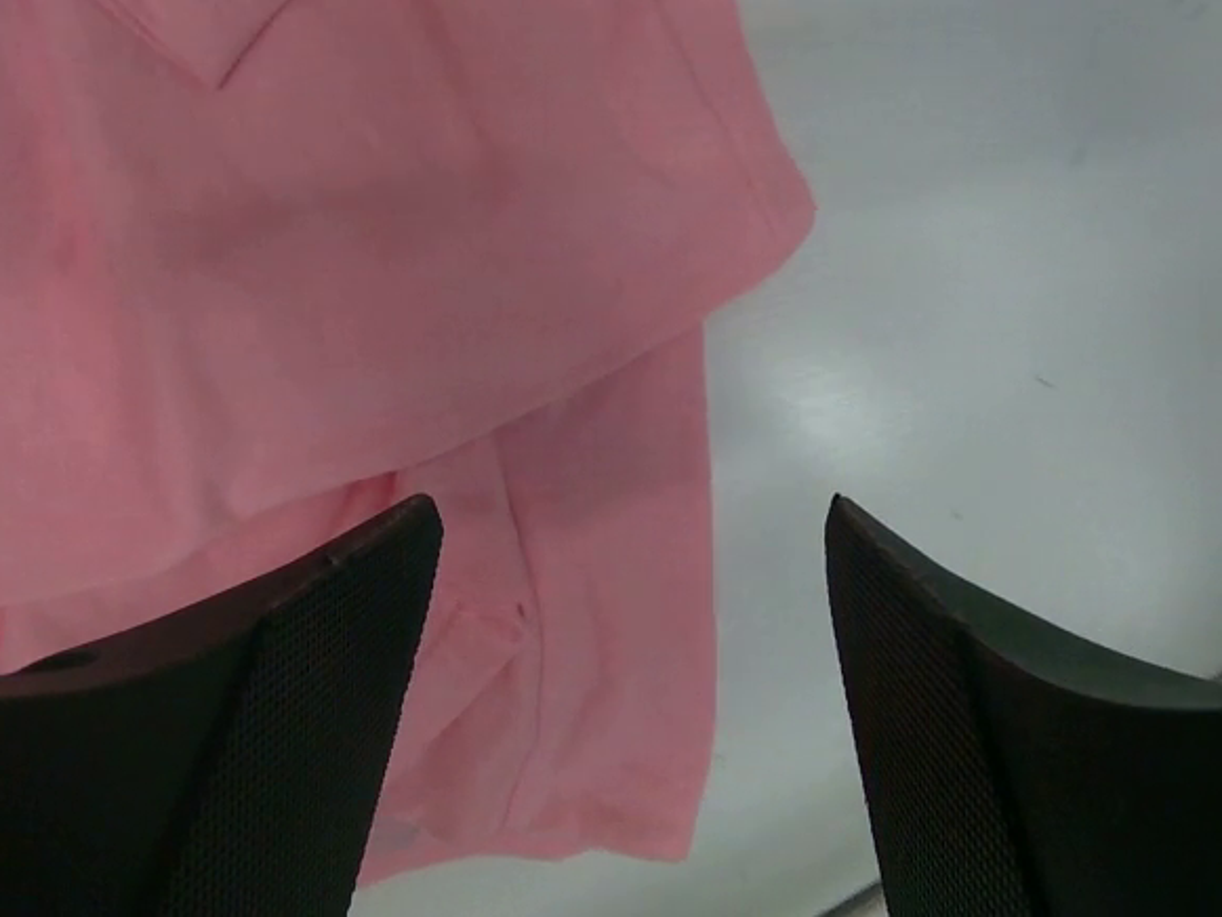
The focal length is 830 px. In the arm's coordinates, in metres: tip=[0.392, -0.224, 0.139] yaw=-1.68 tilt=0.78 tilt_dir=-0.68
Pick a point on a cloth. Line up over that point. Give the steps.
Cloth: pixel (358, 186)
Spot straight below the gripper: (457, 387)
Offset right in the image ≈ -0.025 m
Offset up in the image ≈ 0.059 m
Image right, in the arm's axes = (cos(yaw), sin(yaw)) = (cos(-1.68), sin(-1.68)) = (-0.109, -0.994)
Image up, in the arm's axes = (-sin(yaw), cos(yaw)) = (0.994, -0.109)
Move = offset right · image right + offset up · image up = -0.025 · (-0.109, -0.994) + 0.059 · (0.994, -0.109) = (0.061, 0.018) m
Target = tip + move = (0.392, -0.224) + (0.061, 0.018) = (0.453, -0.206) m
Length of the move = √(0.061² + 0.018²) = 0.064 m
Lined up before the move (within 0.02 m)? 0.064 ≥ 0.02, so no
